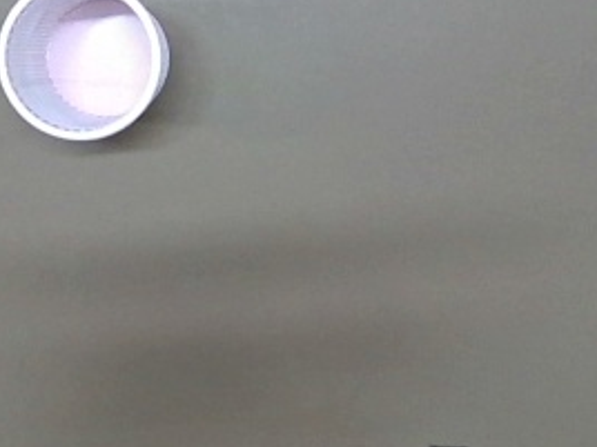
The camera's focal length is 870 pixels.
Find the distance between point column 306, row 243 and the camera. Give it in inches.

It's roughly 22.9 inches from the lens.

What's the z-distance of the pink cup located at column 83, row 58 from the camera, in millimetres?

That's 533 millimetres.

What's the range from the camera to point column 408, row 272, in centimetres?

59.1 centimetres or so.

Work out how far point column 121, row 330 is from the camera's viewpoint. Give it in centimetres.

It's roughly 58.5 centimetres from the lens.

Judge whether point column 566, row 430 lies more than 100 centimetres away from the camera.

No.

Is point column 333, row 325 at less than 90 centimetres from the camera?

Yes.

